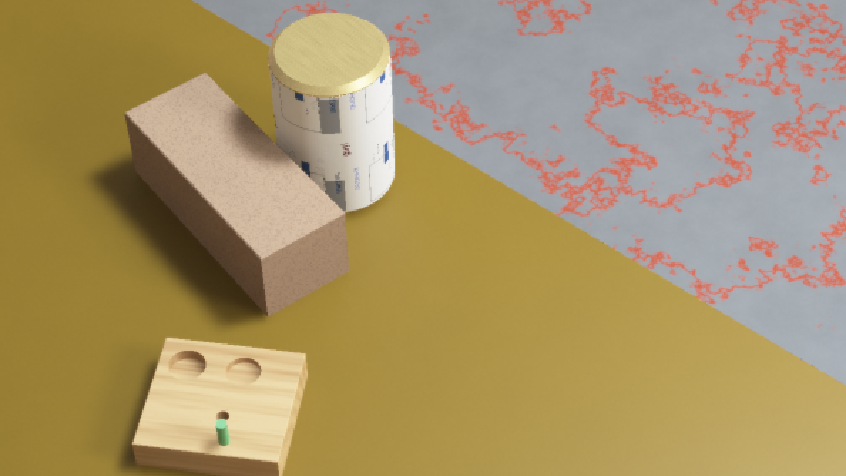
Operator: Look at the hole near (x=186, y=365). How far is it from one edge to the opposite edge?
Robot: Around 0.022 m.
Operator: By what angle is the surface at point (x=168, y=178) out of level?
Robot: Around 90°.
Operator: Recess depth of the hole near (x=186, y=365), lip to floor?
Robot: Around 0.007 m.
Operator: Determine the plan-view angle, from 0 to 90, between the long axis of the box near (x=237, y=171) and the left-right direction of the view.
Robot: Around 53°.
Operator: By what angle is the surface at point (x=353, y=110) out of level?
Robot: Around 90°.
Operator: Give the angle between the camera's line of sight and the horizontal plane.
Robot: Around 48°.
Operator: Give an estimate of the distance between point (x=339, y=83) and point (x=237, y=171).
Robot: Around 0.088 m.
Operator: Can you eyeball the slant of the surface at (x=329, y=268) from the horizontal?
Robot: Around 90°.
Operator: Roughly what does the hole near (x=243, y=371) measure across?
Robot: Around 0.021 m.
